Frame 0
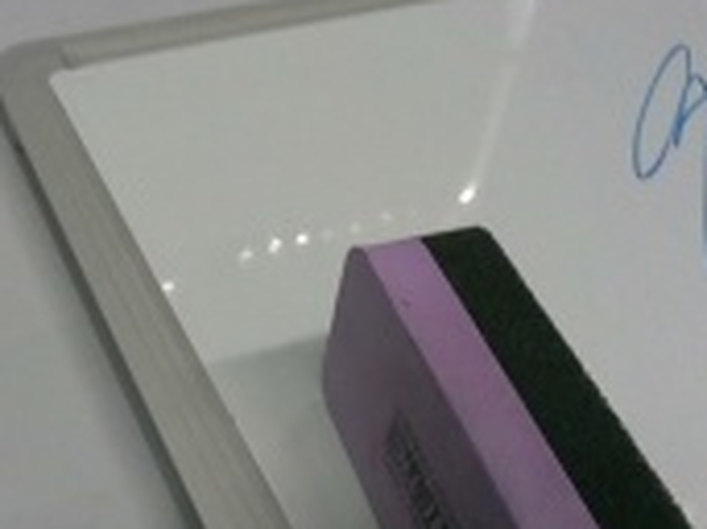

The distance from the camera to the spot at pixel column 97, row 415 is 0.21 m.
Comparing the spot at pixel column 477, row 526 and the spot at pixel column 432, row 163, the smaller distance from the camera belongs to the spot at pixel column 477, row 526.
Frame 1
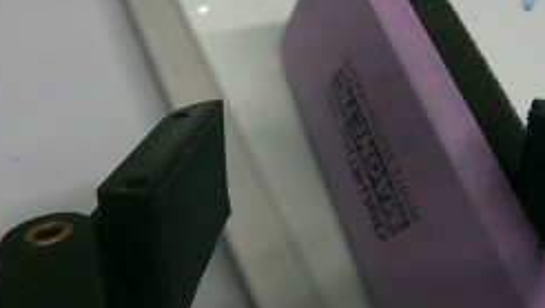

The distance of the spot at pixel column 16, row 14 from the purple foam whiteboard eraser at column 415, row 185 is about 0.15 m.
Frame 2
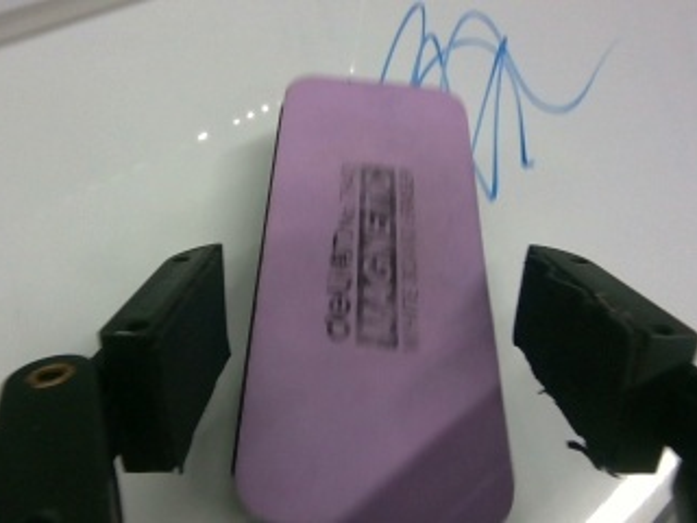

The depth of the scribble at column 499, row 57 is 0.19 m.
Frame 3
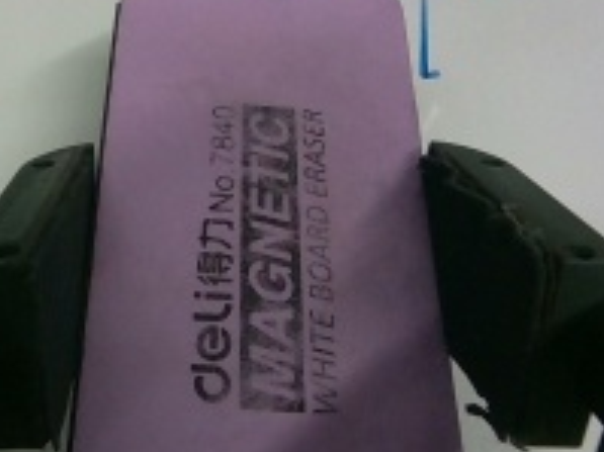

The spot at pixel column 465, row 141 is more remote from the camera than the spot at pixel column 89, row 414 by 0.07 m.
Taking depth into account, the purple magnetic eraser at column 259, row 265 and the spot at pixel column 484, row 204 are 0.03 m apart.
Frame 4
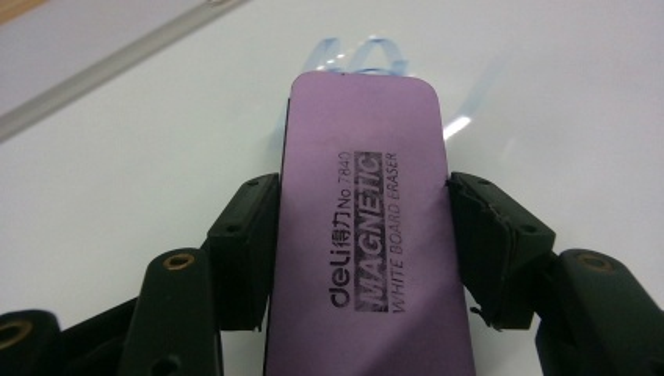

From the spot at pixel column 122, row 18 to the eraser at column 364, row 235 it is 0.23 m.
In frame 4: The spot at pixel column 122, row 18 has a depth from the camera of 0.22 m.
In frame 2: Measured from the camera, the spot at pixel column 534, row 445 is 0.12 m away.
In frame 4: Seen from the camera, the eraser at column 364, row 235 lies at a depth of 0.08 m.
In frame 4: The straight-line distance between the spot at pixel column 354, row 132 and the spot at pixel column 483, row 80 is 0.09 m.
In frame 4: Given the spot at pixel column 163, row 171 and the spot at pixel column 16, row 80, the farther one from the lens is the spot at pixel column 16, row 80.
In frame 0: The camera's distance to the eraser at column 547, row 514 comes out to 0.14 m.
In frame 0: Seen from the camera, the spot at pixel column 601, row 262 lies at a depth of 0.26 m.
